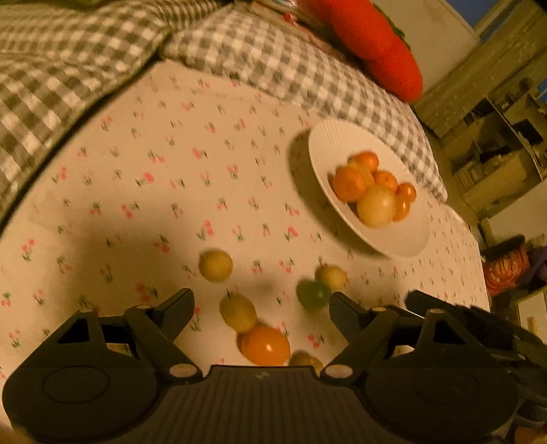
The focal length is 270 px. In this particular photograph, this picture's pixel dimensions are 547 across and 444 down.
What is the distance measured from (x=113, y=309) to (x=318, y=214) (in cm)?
22.4

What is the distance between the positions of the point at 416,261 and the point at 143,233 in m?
0.357

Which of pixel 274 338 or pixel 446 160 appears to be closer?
pixel 274 338

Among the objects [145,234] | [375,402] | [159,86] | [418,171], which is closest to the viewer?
[375,402]

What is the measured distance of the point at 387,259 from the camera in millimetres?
308

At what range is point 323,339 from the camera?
21.9 cm

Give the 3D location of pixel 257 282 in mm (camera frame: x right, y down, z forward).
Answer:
(-14, 51, 219)

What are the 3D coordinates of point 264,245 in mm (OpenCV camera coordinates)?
(-9, 21, 241)

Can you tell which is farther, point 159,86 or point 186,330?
point 159,86

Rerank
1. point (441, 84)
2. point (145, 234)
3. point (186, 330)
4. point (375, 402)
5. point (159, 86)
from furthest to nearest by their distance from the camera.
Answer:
point (441, 84) → point (159, 86) → point (145, 234) → point (186, 330) → point (375, 402)

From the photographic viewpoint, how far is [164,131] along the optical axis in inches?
9.93

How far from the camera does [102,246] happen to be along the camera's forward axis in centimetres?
17.3

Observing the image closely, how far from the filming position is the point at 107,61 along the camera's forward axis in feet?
0.727

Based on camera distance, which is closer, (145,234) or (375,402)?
(375,402)

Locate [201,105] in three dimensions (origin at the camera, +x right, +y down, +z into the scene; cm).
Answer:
(-8.6, -14.4, 29.2)

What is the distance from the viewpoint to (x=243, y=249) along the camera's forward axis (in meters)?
0.229

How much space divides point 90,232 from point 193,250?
0.288 feet

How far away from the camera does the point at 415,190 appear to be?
327 mm

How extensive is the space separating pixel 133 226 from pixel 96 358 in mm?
158

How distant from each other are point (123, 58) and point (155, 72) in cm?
6.3

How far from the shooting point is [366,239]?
242 mm

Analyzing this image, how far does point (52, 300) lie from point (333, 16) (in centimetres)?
56.1

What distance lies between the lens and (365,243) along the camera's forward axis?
0.304 meters
